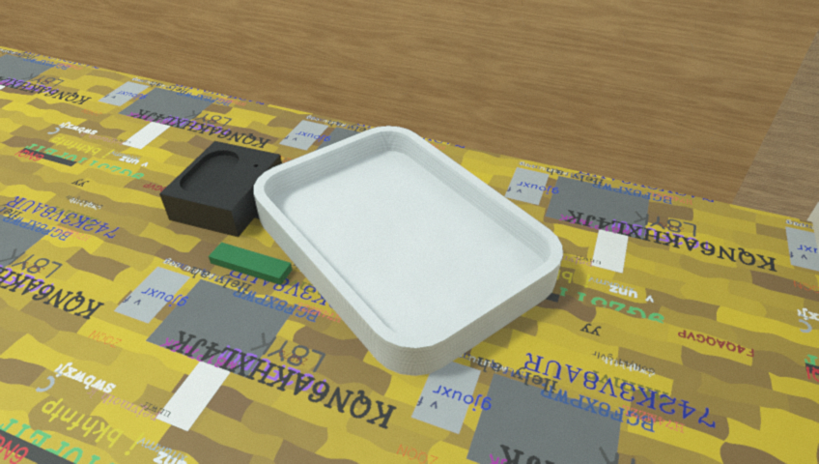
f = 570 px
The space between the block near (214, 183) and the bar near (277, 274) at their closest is 1.7 centimeters.
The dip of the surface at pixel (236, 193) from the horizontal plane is 0°.
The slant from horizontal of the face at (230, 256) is 1°.
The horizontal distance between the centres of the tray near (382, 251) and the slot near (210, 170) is 19.1 centimeters.
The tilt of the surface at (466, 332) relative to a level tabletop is 89°.
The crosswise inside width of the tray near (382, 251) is 16.0 centimeters.
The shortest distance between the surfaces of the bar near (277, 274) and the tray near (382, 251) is 0.5 centimeters.
